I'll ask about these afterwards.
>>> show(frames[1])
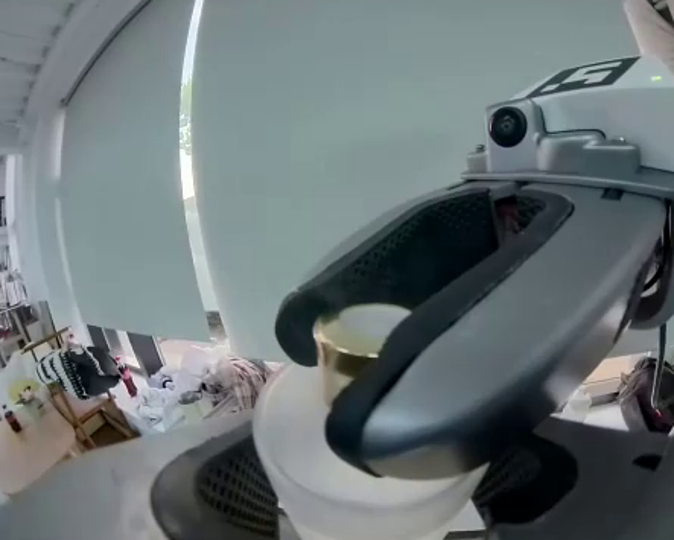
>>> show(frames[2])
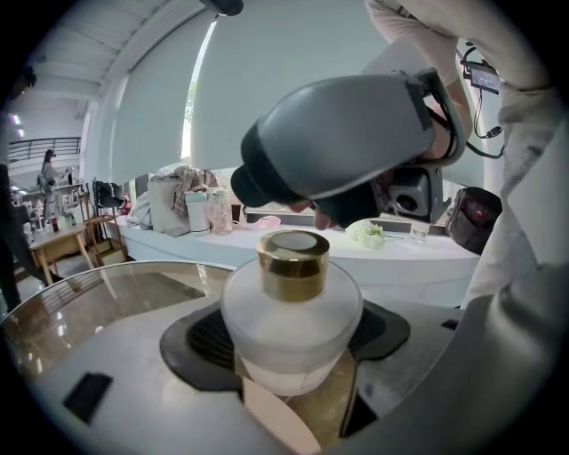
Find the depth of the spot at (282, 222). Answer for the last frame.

approximately 718 mm

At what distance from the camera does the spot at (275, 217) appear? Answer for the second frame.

approximately 671 mm

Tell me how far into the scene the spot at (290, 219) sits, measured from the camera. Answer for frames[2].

approximately 714 mm

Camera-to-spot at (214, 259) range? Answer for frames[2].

approximately 486 mm

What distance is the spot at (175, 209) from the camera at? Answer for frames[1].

approximately 756 mm

